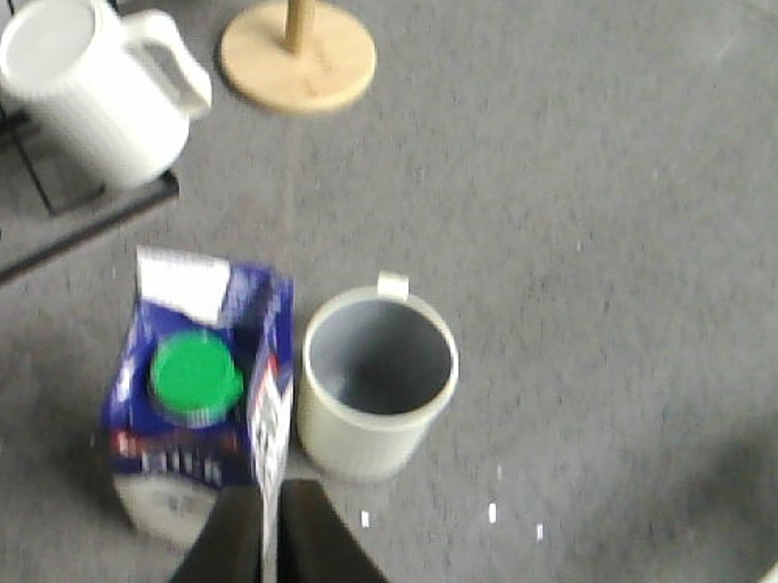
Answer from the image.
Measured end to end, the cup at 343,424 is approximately 116 mm.
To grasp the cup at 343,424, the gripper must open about 81 mm.
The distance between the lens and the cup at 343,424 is 398 mm.
